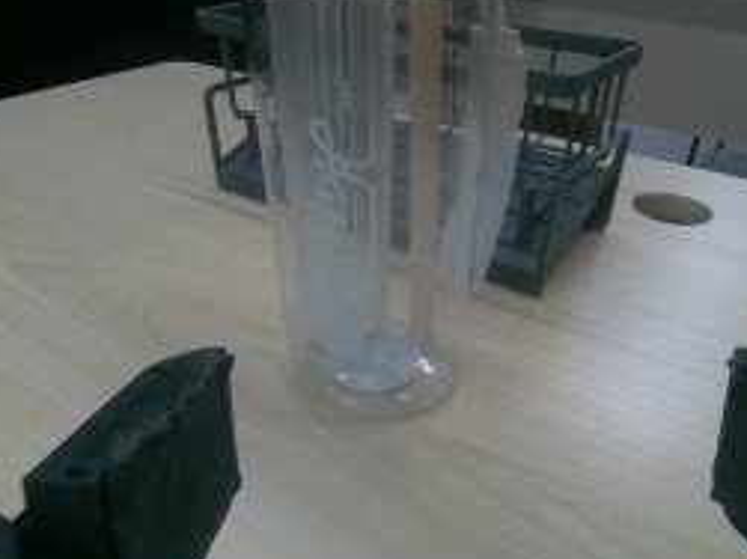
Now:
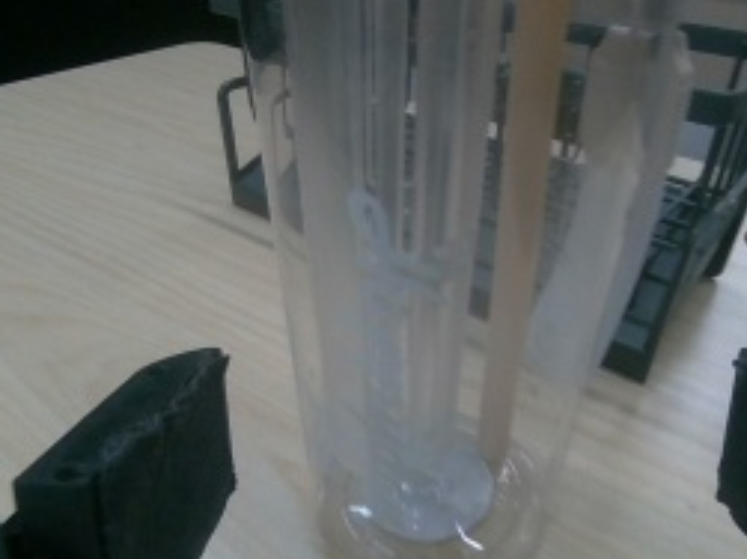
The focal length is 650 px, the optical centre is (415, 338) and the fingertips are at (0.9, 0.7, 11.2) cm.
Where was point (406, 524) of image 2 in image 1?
[359, 382]
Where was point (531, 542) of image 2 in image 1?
[448, 391]
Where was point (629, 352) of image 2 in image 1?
[523, 274]
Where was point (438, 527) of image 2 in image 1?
[383, 383]
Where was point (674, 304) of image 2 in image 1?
[557, 240]
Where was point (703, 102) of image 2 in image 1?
[550, 81]
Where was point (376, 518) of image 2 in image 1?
[337, 380]
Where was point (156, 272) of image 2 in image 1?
[159, 235]
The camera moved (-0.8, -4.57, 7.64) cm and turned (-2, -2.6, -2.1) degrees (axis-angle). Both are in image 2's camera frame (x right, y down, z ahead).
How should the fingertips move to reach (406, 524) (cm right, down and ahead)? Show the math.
Match in image 1: (359, 382)
Lens distortion: small
With the camera's turn undone = (359, 382) rotated by (2, 2.6, 2.1) degrees = (388, 358)
Disparity in y = 358 - 524 = -166 px
Pixels from centre = 358 - 338 = 20 px
Depth = (focal length * move down - pixels from centre * move ahead) / disparity = (650 * (-4.57) - 20 * 7.64) / (-166) = (-2970.5 - 152.8) / (-166) = -3123.3 / (-166) = 18.8 cm
Right of the camera = (x - centre x) * depth / focal length = (406 - 415) * 18.8 / 650 = -0.3 cm
Down from the camera = (y - centre y) * depth / focal length = (524 - 338) * 18.8 / 650 = 5.4 cm
From the fingertips = (right, down, depth) - fingertips = (-0.3, 5.4, 18.8) - (0.9, 0.7, 11.2) = (-1.2, 4.7, 7.6) cm
Between the fingers? no
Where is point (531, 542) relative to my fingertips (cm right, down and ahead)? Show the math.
Match in image 1: (448, 391)
Lens distortion: small
With the camera's turn undone = (448, 391) rotated by (2, 2.6, 2.1) degrees = (476, 370)
Disparity in y = 370 - 542 = -172 px
Pixels from centre = 370 - 338 = 32 px
Depth = (focal length * move down - pixels from centre * move ahead) / disparity = (650 * (-4.57) - 32 * 7.64) / (-172) = (-2970.5 - 244.48) / (-172) = -3214.98 / (-172) = 18.7 cm
Right of the camera = (x - centre x) * depth / focal length = (531 - 415) * 18.7 / 650 = 3.3 cm
Down from the camera = (y - centre y) * depth / focal length = (542 - 338) * 18.7 / 650 = 5.9 cm
From the fingertips = (right, down, depth) - fingertips = (3.3, 5.9, 18.7) - (0.9, 0.7, 11.2) = (2.4, 5.2, 7.5) cm
Between the fingers? no
